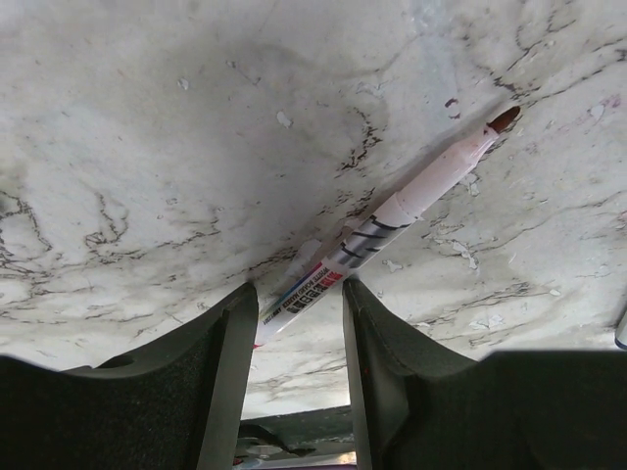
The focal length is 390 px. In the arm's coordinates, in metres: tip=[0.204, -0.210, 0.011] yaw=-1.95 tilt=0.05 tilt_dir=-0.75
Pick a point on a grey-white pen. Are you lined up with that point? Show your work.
Grey-white pen: at (392, 211)
Going straight down, the gripper lands at: (298, 287)
Gap right in the image ≈ 0.028 m
Gap up in the image ≈ 0.045 m
Image right, in the arm's axes = (cos(yaw), sin(yaw)) = (cos(-1.95), sin(-1.95)) = (-0.370, -0.929)
Image up, in the arm's axes = (-sin(yaw), cos(yaw)) = (0.929, -0.370)
Move = gap right · image right + gap up · image up = 0.028 · (-0.370, -0.929) + 0.045 · (0.929, -0.370) = (0.031, -0.043) m
Goal = tip + move = (0.204, -0.210) + (0.031, -0.043) = (0.235, -0.253) m
Distance to move = √(0.031² + (-0.043)²) = 0.053 m
Lined up (within 0.02 m)? 0.053 ≥ 0.02, so no
